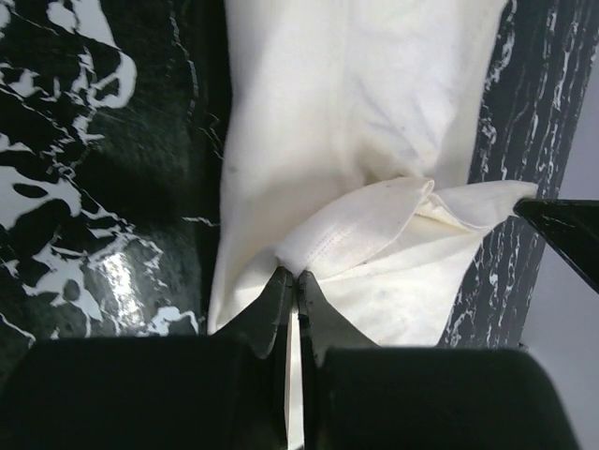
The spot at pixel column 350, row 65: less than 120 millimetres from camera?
No

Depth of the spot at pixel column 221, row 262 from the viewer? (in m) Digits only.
0.177

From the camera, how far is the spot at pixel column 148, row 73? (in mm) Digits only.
140

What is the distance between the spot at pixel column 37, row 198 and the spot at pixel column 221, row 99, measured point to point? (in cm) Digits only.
8.2

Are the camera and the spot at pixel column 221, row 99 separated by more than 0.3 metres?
No

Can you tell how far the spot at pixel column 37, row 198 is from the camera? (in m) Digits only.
0.130

